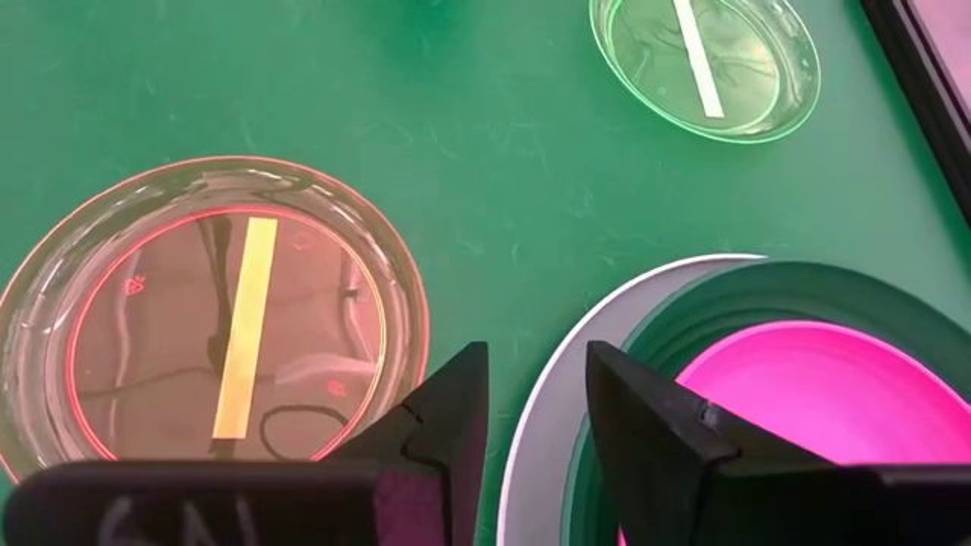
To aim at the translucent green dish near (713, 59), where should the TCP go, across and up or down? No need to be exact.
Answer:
right 13 centimeters; up 7 centimeters
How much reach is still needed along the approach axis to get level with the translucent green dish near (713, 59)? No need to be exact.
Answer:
around 25 centimeters
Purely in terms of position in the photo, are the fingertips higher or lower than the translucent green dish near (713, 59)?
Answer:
lower
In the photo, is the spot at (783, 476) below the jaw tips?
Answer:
yes
